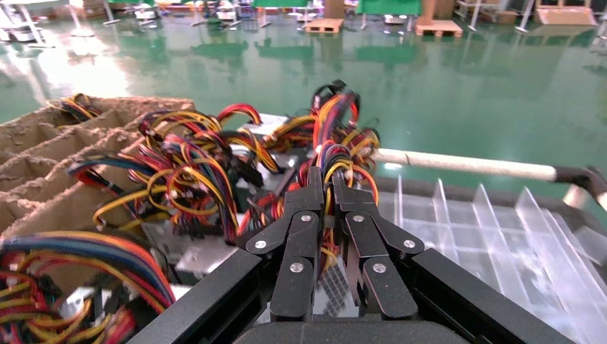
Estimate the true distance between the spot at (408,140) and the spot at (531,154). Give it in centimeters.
That's roughly 91.3 centimeters.
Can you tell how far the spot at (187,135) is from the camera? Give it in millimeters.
It's 436 millimeters away.
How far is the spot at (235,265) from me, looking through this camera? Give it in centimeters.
It's roughly 9.2 centimeters from the lens.
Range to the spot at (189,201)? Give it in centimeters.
It's roughly 34.2 centimeters from the lens.
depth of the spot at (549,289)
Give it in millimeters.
I'd say 427 millimeters.
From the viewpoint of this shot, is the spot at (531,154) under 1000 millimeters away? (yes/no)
No
